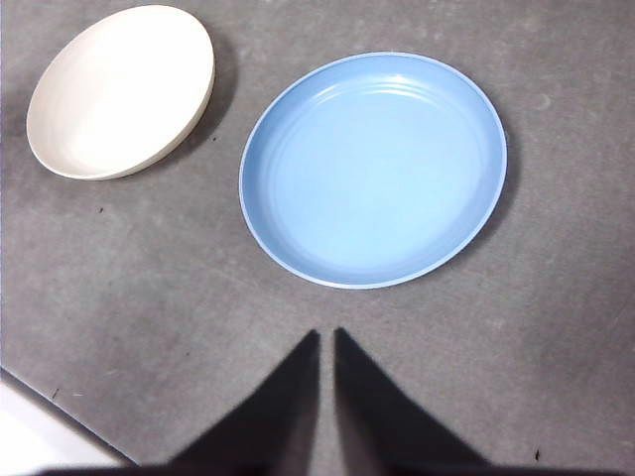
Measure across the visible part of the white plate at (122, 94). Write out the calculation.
Real size: about 19.4 cm
Edge pixels: (49, 168), (197, 20)
Apparent size = sqrt((197 - 49)^2 + (168 - 20)^2) = 209 px
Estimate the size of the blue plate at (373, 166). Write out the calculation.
Real size: about 19.6 cm
Edge pixels: (240, 170), (504, 170)
Apparent size = 504 - 240 = 264 px
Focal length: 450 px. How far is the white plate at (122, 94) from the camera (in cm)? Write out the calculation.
Distance from the camera = focal length * real size / apparent size = 450 * 19.4 / 209 = 41.8 cm
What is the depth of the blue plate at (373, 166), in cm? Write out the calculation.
Distance from the camera = focal length * real size / apparent size = 450 * 19.6 / 264 = 33.4 cm
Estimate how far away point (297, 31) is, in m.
0.434
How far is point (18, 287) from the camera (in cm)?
39.9
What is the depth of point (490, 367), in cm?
28.6
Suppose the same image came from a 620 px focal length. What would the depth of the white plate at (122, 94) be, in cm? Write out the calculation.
Distance from the camera = focal length * real size / apparent size = 620 * 19.4 / 209 = 57.6 cm
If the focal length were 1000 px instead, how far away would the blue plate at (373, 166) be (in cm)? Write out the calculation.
Distance from the camera = focal length * real size / apparent size = 1000 * 19.6 / 264 = 74.2 cm
